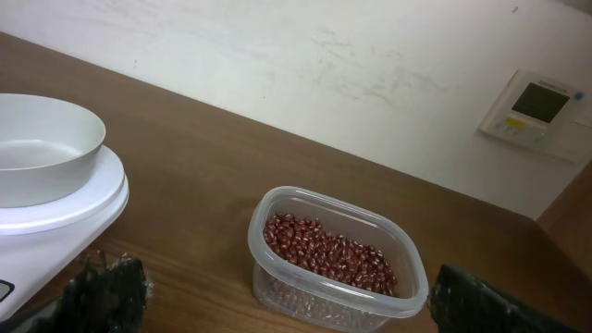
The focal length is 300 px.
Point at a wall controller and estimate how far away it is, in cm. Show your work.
Location: (537, 118)
Opposite edges: (531, 149), (556, 81)
Apparent size = sqrt((556 - 531)^2 + (149 - 81)^2) = 72 px
Actual size: about 12.9 cm
Depth = focal length * actual size / apparent size = 300 * 12.9 / 72 = 53.8 cm
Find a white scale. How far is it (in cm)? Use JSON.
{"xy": [48, 230], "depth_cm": 24.0}
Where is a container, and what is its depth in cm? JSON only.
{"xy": [331, 304], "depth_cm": 24.5}
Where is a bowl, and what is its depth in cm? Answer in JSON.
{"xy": [52, 132], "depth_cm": 29.3}
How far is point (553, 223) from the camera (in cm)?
63.0
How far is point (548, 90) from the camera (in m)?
0.530
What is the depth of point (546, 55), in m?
0.515
